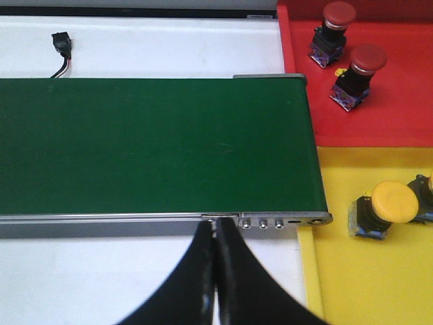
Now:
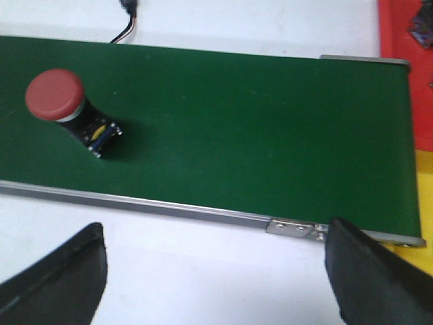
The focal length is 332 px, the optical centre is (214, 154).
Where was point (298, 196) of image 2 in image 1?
[224, 193]
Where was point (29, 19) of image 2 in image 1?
out of view
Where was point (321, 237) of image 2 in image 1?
[245, 225]
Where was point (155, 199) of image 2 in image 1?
[92, 211]
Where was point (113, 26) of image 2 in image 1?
[48, 68]
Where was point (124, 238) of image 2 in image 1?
[66, 263]
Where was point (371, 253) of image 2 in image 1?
on the gripper
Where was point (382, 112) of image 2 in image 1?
[287, 116]
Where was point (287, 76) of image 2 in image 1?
[206, 94]
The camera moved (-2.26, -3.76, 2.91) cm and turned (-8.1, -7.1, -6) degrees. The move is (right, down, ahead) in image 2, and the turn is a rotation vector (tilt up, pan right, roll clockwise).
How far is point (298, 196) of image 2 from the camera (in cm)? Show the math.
Same point in image 1: (224, 193)
Lens distortion: small
Without the rotation = (224, 193) rotated by (8.1, 7.1, 6) degrees = (264, 149)
Parallax in y = 149 - 196 = -47 px
Pixels from centre = 149 - 154 = -5 px
Depth = (focal length · move down - pixels from centre · move ahead) / parallax = (332 · (-3.76) - (-5) · 2.91) / (-47) = (-1248.32 - (-14.55)) / (-47) = -1233.77 / (-47) = 26.3 cm
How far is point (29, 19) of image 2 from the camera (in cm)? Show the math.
Same point in image 1: out of view, so can't triangulate
Depth ≈ 43.5 cm
